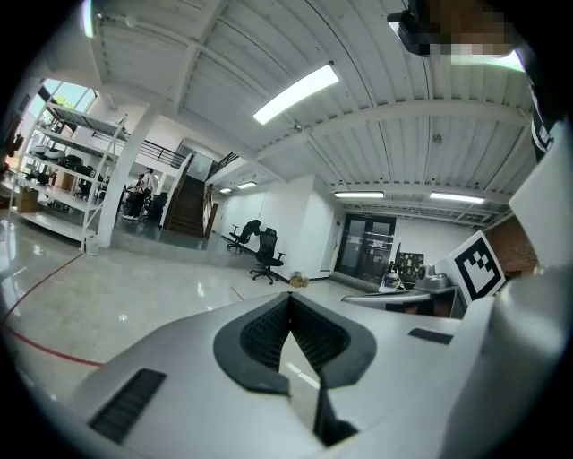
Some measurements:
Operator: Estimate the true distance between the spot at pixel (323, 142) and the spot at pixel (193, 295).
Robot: Approximately 10.1 ft
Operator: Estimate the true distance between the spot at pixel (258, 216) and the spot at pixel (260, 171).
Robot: Approximately 4.7 ft
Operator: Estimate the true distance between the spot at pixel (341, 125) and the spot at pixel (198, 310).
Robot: Approximately 9.4 ft
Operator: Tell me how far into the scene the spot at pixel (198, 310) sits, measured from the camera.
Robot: Approximately 3.8 ft
